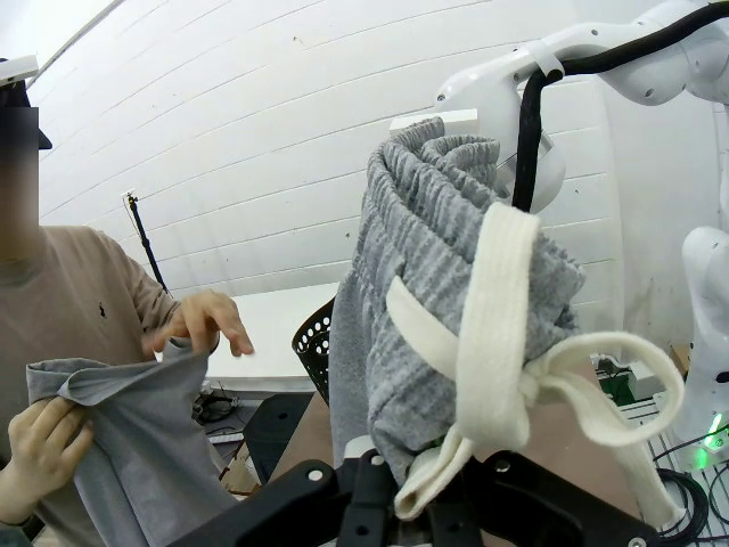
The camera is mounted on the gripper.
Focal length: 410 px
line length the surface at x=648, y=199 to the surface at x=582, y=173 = 0.32 m
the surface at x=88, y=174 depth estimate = 2.08 m
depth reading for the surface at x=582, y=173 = 1.47 m
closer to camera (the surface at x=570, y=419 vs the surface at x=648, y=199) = the surface at x=570, y=419
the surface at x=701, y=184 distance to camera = 1.29 m
